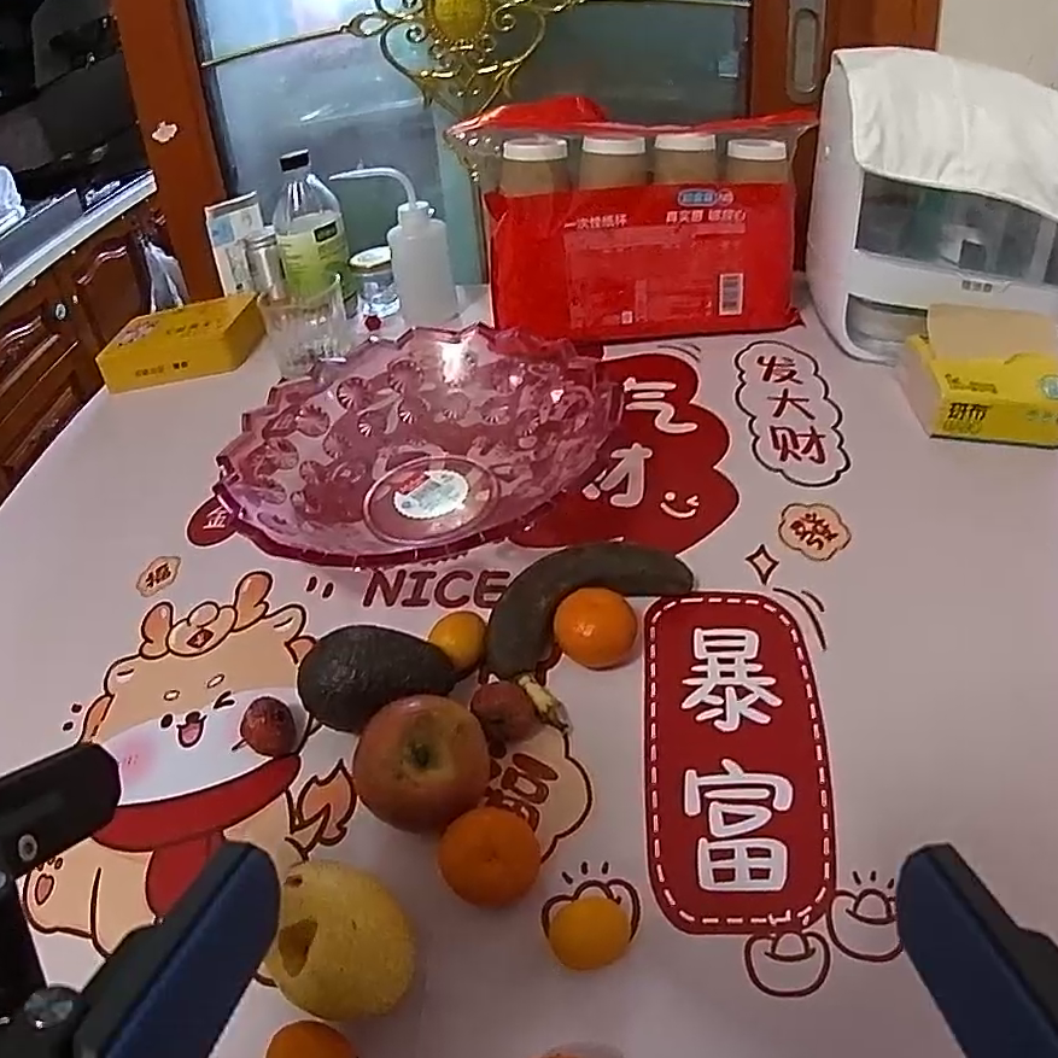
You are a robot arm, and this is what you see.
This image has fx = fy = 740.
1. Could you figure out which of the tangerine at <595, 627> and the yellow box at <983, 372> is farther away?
The yellow box.
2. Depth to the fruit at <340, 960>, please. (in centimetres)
25.4 centimetres.
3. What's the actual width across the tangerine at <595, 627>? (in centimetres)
4.6 centimetres.
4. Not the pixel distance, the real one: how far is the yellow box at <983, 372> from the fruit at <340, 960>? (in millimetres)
606 millimetres.
